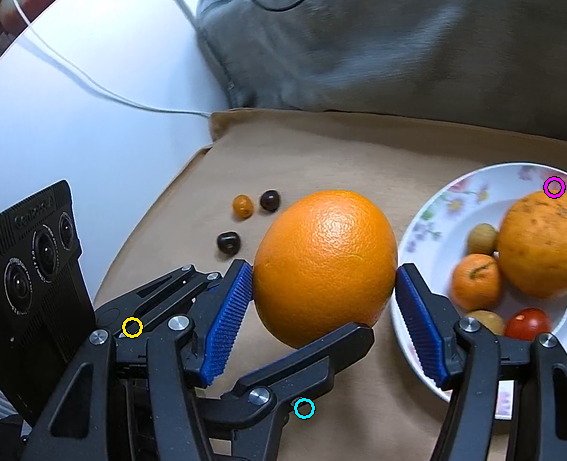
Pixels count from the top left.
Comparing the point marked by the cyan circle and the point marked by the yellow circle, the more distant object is the point marked by the cyan circle.
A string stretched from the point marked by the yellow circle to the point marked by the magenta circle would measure 28.4 cm.
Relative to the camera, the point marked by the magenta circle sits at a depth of 13.9 cm.
